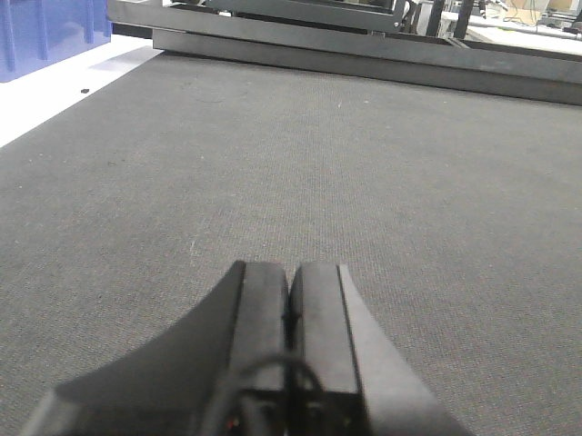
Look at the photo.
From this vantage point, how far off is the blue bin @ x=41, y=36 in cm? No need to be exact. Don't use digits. eighty-one centimetres
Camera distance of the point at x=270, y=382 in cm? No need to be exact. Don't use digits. seven centimetres
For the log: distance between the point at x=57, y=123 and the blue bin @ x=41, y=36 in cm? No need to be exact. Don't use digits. thirty-two centimetres
